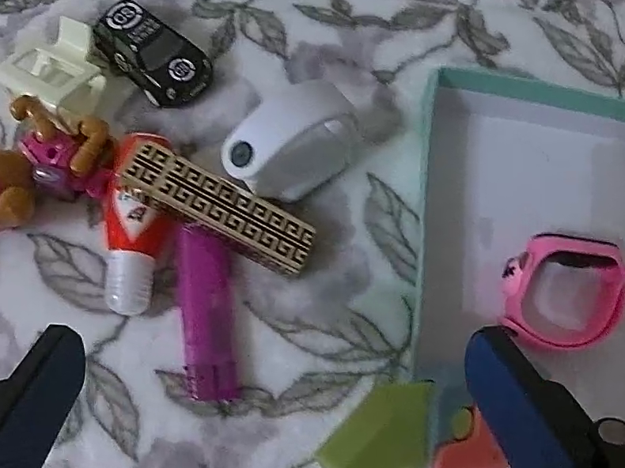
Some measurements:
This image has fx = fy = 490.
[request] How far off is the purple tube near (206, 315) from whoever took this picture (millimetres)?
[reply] Looks like 186 millimetres.
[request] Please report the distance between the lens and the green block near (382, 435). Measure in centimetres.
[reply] That's 12.8 centimetres.
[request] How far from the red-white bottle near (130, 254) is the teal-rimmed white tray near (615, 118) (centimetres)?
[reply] roughly 24.3 centimetres
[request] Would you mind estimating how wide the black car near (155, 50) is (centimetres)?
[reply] Probably around 3.3 centimetres.
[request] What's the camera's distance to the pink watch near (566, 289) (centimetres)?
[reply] I'd say 18.8 centimetres.
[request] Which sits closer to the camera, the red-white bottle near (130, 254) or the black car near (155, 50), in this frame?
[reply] The red-white bottle, by the look of it.
